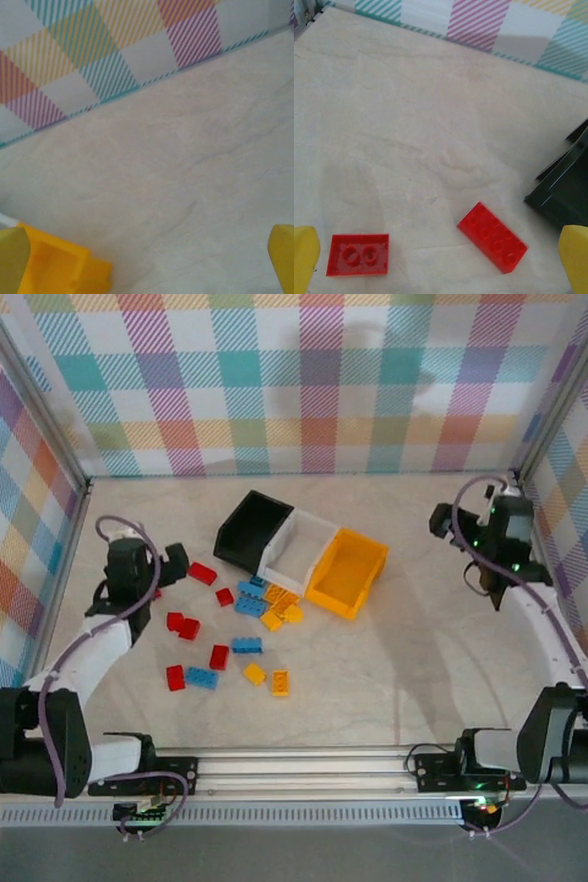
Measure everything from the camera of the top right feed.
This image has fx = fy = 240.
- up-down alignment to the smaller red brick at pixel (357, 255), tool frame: 98 millimetres down
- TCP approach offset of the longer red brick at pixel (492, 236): 101 millimetres
